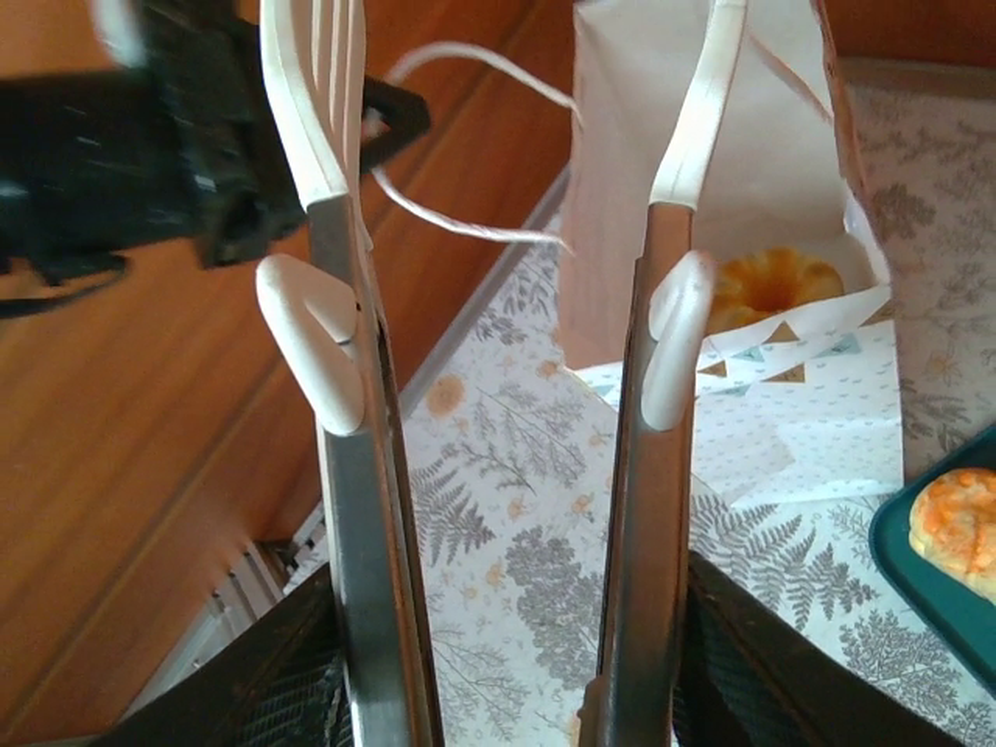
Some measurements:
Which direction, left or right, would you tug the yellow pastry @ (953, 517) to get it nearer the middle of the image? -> left
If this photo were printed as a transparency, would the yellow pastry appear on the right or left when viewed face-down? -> left
